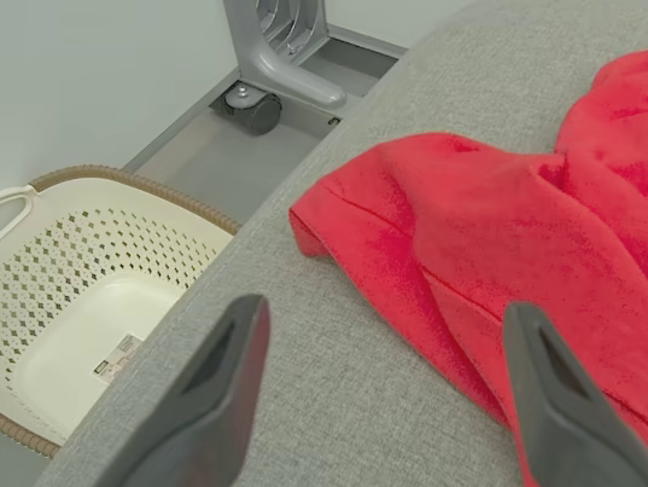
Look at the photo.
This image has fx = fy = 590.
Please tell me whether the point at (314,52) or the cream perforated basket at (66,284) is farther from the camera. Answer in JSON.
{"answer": "point at (314,52)"}

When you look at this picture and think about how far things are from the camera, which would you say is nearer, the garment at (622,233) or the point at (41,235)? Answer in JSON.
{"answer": "garment at (622,233)"}

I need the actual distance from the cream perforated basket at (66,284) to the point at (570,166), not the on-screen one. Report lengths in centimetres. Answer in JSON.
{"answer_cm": 51.0}

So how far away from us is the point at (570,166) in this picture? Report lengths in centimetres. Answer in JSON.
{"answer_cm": 18.9}

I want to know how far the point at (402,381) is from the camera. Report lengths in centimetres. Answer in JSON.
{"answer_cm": 19.9}

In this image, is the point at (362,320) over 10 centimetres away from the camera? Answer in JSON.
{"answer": true}

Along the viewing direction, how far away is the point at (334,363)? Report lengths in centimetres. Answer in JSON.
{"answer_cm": 20.7}

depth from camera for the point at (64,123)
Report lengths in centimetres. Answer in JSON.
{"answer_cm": 54.9}

